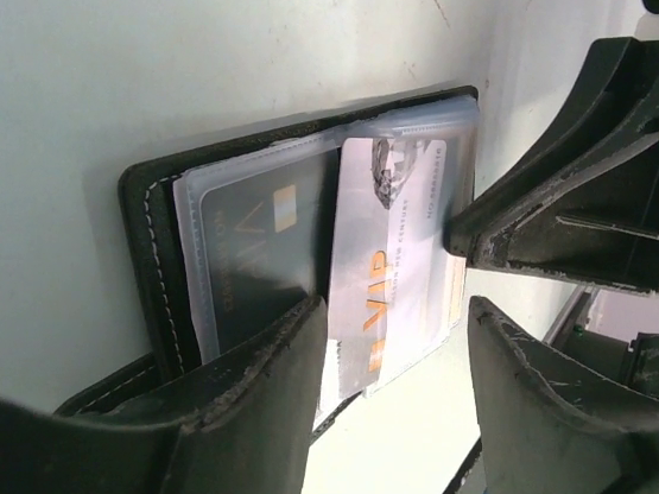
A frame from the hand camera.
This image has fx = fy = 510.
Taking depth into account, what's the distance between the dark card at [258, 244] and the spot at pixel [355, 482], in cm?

13.6cm

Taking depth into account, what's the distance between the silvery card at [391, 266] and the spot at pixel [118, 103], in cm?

10.0cm

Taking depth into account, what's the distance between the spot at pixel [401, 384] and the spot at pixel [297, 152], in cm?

13.5cm

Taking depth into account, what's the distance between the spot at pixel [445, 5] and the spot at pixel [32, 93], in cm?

14.7cm

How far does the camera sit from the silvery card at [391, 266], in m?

0.173m

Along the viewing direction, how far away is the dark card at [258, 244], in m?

0.126m

